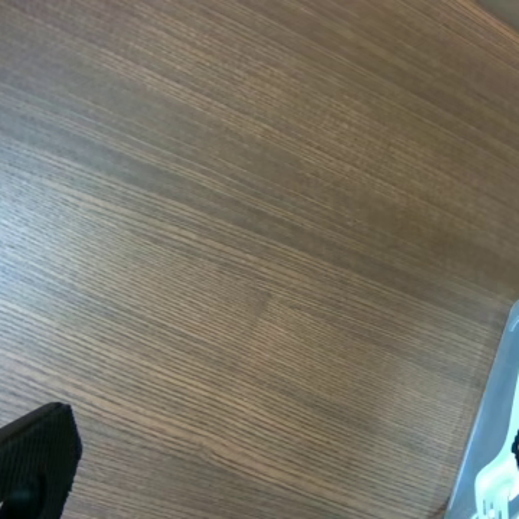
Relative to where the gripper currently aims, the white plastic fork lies thirteen centimetres to the right and twenty centimetres down.
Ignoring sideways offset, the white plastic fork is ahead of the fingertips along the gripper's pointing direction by fourteen centimetres.
